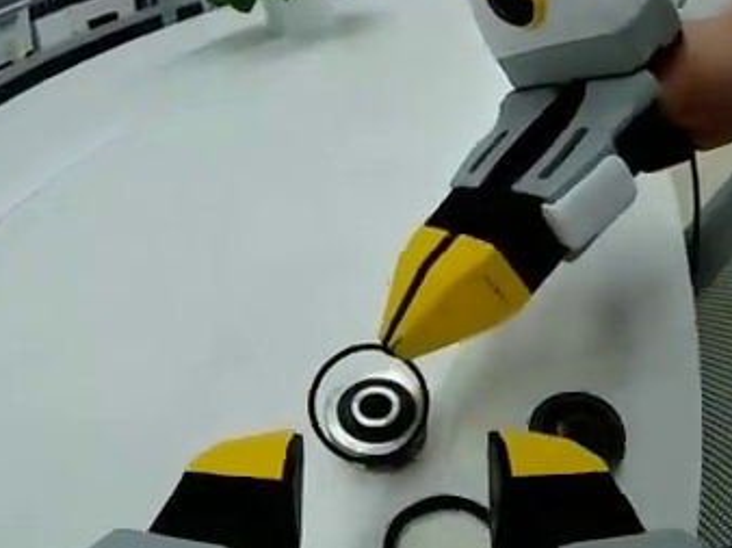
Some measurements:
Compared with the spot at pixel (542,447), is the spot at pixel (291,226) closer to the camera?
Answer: No
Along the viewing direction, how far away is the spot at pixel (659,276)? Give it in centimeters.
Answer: The spot at pixel (659,276) sits about 24.2cm away.
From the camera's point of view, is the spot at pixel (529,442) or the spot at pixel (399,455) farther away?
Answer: The spot at pixel (399,455) is further.
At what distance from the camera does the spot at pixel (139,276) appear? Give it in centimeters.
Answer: Looks like 28.4cm.
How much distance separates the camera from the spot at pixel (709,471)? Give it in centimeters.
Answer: I'd estimate 16.0cm.
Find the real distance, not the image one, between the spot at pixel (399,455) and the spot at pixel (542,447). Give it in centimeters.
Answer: Approximately 9.3cm.
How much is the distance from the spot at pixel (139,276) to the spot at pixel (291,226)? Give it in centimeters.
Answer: roughly 11.1cm
